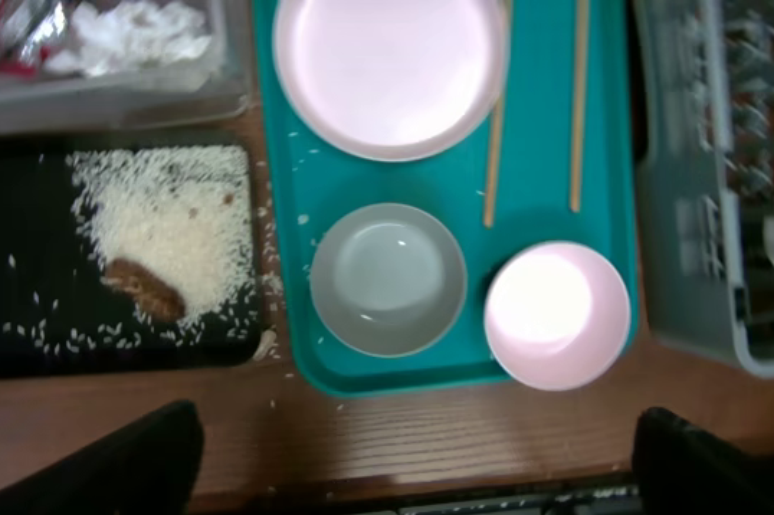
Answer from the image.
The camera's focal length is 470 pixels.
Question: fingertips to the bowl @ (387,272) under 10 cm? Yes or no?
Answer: no

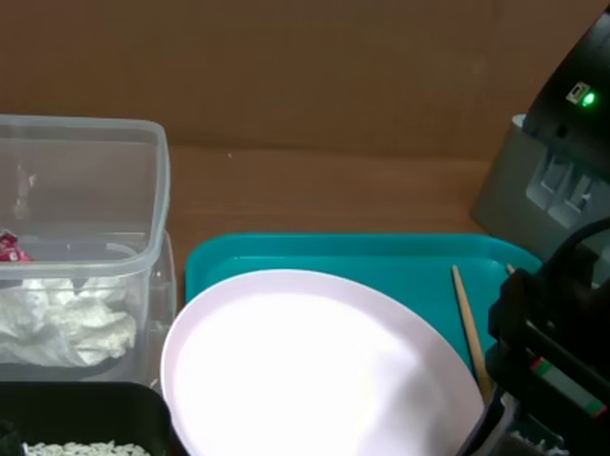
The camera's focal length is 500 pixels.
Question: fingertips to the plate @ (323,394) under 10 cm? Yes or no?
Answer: no

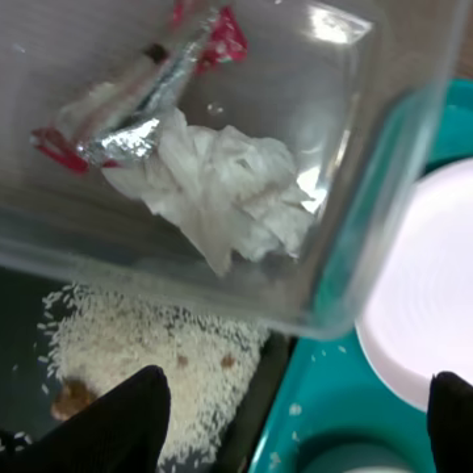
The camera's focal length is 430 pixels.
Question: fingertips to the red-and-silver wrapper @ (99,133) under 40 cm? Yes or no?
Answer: yes

